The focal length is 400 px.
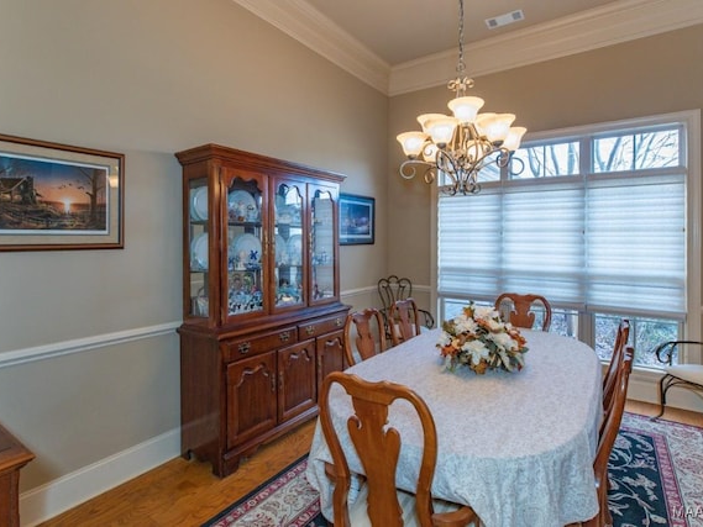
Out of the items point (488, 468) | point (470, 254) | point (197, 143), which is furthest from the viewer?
point (470, 254)

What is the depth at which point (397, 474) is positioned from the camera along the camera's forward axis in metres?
1.45

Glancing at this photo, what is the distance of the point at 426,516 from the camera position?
1.28m

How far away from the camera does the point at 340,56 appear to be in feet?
13.5

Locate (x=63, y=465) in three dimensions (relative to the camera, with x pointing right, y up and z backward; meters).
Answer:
(-1.57, -1.11, -2.23)

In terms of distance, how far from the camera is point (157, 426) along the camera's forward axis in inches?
105

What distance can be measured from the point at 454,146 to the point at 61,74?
2.22 metres

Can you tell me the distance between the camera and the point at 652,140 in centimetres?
355

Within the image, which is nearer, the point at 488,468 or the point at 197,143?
the point at 488,468

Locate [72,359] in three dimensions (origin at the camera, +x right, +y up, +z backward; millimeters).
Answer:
(-1544, -533, -2253)

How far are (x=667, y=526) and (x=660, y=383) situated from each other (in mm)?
1614

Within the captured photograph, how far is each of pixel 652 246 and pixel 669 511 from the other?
2.24 metres

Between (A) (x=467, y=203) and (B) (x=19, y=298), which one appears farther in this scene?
(A) (x=467, y=203)

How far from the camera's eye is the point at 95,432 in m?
2.36

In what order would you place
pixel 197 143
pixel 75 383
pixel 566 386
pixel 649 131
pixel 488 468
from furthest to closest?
1. pixel 649 131
2. pixel 197 143
3. pixel 75 383
4. pixel 566 386
5. pixel 488 468

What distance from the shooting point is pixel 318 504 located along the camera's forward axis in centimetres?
227

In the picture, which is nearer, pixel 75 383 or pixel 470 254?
pixel 75 383

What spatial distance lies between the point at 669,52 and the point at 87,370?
16.4ft

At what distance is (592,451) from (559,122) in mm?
3323

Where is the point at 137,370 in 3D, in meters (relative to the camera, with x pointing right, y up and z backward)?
(-1.34, -0.67, -2.55)

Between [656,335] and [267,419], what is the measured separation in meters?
3.48

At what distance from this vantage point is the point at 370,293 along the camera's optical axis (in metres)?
4.72

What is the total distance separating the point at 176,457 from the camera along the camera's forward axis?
2.74m
